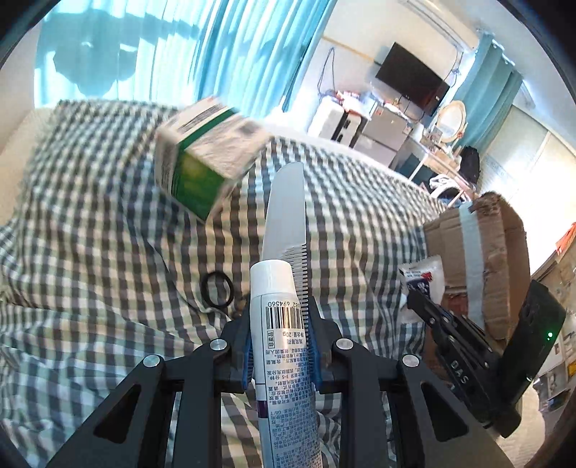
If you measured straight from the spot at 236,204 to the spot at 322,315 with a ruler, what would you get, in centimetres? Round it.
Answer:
15 cm
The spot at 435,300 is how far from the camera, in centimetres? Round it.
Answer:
18 cm
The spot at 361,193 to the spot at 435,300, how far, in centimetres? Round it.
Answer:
19 cm
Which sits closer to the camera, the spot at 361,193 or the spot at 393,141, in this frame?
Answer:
the spot at 361,193
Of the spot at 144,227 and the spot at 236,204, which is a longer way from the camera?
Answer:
the spot at 236,204
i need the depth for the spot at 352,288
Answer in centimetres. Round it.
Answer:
24 cm
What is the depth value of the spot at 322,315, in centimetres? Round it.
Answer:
23 cm
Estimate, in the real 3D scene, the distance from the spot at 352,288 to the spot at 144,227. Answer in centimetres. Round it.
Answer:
23 cm
